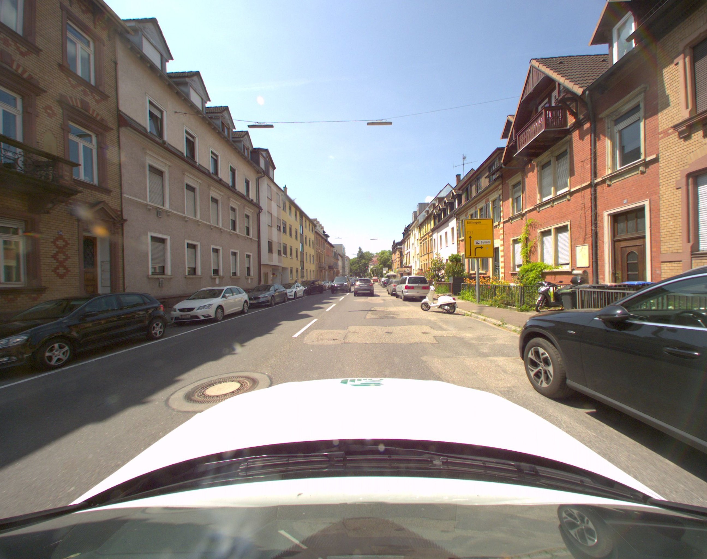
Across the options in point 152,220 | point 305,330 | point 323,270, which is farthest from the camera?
point 323,270

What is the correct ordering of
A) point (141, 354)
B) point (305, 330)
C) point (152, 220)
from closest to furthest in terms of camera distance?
point (141, 354), point (305, 330), point (152, 220)

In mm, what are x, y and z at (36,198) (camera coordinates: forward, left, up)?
(7951, 9691, 2356)

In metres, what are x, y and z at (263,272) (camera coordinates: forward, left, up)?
(25.47, 9.12, 0.53)

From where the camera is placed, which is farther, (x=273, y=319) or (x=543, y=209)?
(x=543, y=209)

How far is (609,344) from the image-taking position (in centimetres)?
247

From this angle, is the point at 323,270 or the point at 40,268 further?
the point at 323,270

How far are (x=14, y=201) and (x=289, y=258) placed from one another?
2645cm

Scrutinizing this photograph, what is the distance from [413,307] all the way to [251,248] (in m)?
15.6

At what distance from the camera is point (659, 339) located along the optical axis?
82.4 inches

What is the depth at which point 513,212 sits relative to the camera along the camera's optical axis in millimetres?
16066

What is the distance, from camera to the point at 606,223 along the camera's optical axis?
965 cm

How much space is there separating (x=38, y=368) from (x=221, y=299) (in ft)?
20.7

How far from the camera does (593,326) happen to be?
8.84ft

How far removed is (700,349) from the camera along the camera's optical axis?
5.96ft

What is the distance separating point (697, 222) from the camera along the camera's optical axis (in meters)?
7.12

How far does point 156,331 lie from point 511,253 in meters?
17.8

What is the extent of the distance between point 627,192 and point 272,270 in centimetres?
2836

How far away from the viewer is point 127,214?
438 inches

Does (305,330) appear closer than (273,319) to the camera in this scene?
Yes

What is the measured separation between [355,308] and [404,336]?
7.09m

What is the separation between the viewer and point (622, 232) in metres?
9.56

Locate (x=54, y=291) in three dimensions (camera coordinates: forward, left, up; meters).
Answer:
(8.54, 9.82, -0.42)
